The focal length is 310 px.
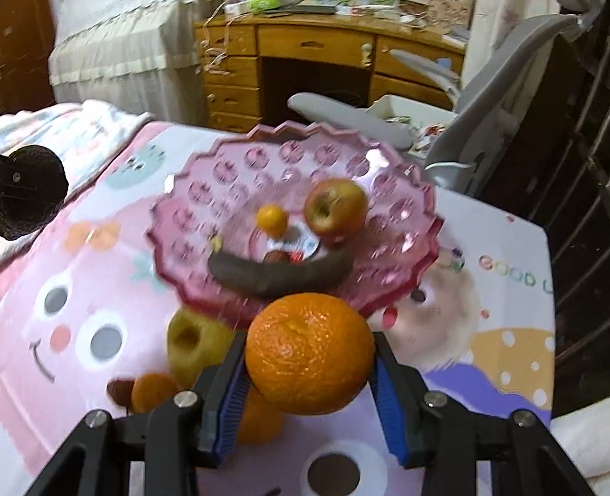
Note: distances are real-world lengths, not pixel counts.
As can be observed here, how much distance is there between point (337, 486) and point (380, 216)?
0.856 ft

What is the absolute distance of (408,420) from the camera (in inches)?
2.54

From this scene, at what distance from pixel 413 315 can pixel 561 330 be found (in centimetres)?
38.5

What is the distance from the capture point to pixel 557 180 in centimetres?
56.2

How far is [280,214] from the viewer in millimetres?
321

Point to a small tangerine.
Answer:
[271,218]

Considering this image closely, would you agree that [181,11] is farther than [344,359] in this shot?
Yes

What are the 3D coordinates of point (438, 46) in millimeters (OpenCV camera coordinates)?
(444, -685, 822)

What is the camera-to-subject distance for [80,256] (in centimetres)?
32.9

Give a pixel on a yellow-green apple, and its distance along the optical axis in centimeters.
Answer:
(194, 348), 20.6 centimeters

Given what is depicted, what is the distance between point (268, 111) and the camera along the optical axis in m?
1.380

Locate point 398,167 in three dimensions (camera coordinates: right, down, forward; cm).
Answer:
(10.1, -8.8, 32.4)

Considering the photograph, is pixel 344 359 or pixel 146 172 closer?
pixel 344 359

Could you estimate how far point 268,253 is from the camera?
1.050 ft

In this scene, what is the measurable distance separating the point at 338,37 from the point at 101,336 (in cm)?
115.4

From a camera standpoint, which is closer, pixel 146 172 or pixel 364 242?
pixel 364 242

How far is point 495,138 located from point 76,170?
1027 millimetres

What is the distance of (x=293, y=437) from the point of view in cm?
21.1

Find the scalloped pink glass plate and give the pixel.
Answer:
[205, 192]

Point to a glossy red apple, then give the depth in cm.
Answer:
(333, 205), 28.8 cm

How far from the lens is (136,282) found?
0.305 meters
